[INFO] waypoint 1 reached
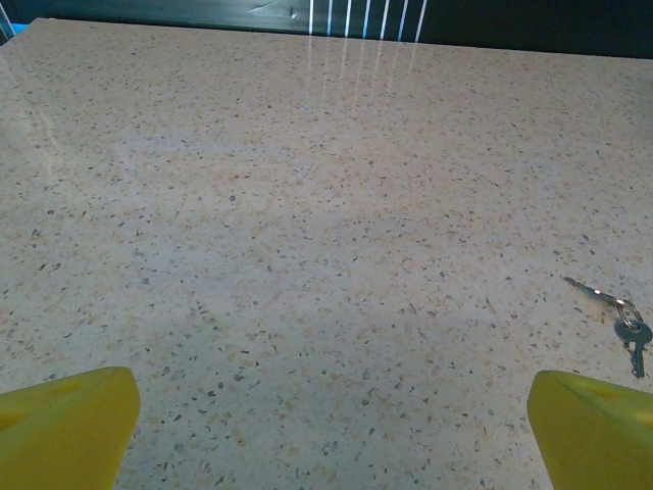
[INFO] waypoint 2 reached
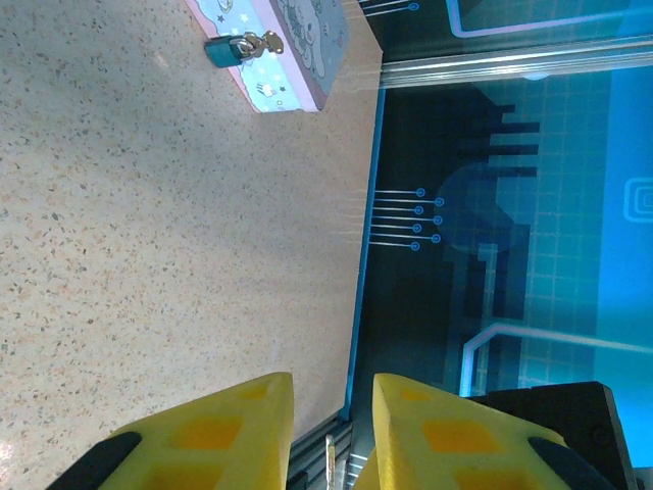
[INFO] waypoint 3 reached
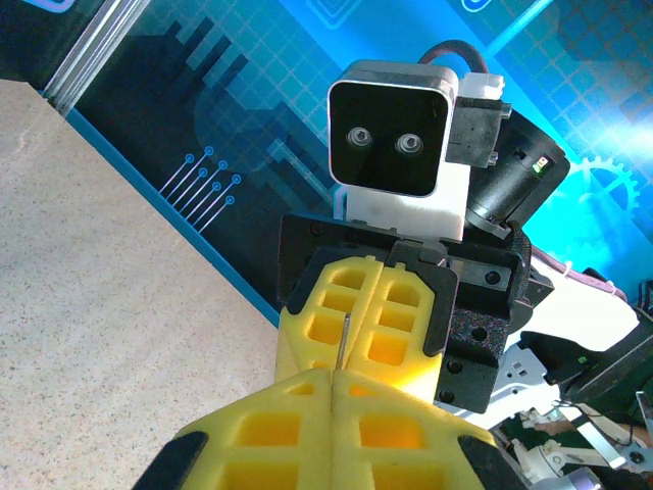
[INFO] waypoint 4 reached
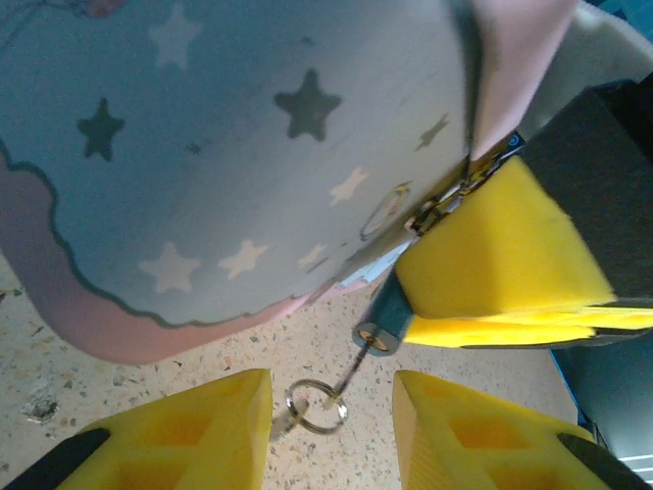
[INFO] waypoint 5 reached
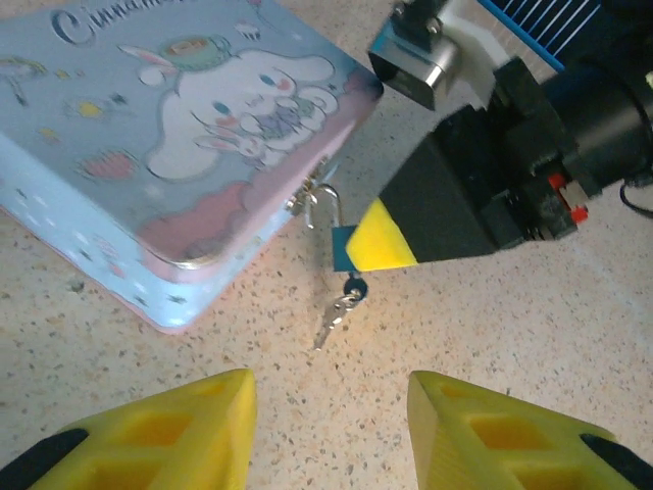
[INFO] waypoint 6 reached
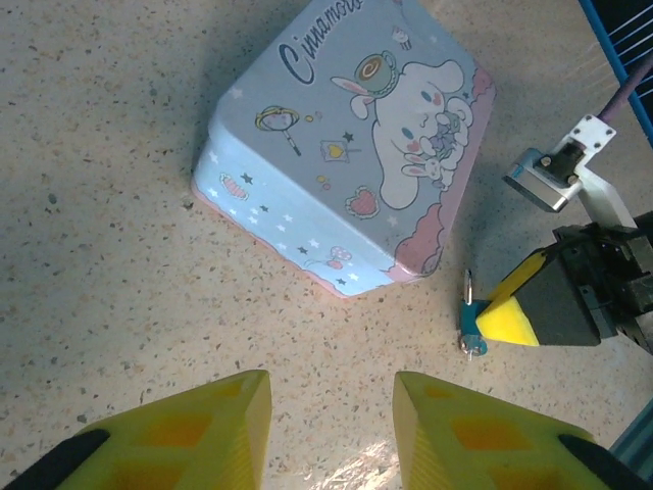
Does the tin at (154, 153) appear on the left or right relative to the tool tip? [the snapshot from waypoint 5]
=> left
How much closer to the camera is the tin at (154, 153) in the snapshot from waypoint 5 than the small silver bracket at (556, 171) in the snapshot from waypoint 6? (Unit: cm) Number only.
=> 9.0
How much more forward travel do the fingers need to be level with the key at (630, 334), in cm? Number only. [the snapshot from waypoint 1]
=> 8.5
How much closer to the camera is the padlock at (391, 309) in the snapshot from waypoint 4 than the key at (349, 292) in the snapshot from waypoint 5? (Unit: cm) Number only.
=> 12.0
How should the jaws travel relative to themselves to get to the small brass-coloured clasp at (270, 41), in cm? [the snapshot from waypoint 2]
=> left by 5.5, up by 7.4, forward by 30.5
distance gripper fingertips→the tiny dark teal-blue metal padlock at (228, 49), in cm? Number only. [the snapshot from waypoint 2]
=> 33.2
